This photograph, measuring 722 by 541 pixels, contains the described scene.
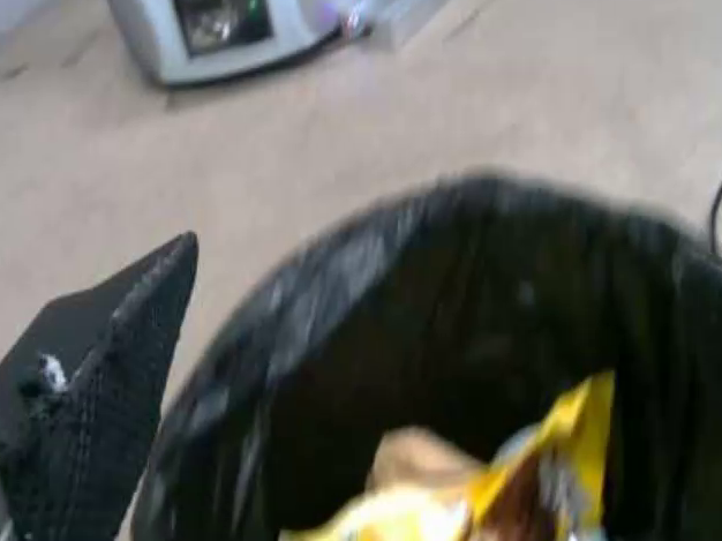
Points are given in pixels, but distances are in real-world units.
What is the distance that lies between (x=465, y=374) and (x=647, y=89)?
2.097ft

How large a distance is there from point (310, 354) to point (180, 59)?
2.850ft

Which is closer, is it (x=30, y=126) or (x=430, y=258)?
(x=430, y=258)

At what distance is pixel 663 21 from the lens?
2.958ft

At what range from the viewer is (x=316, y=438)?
0.289 metres

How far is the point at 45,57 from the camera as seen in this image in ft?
4.482

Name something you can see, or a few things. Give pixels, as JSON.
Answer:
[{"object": "yellow wrapper", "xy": [445, 538]}]

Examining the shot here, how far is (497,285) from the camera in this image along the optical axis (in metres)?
0.298

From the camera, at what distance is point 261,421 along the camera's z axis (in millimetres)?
261

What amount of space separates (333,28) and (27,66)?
0.816 m

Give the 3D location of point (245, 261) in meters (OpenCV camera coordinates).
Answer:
(-0.151, -0.009, 0.736)

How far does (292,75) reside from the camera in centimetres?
103.6

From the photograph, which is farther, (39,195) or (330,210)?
(39,195)

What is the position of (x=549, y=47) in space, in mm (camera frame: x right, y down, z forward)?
(312, -276, 920)

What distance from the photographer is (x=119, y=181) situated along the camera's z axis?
92.9 centimetres

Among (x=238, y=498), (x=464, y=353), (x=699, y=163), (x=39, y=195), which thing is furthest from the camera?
(x=39, y=195)

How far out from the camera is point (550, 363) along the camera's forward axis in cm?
30.5

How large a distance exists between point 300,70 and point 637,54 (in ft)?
1.876
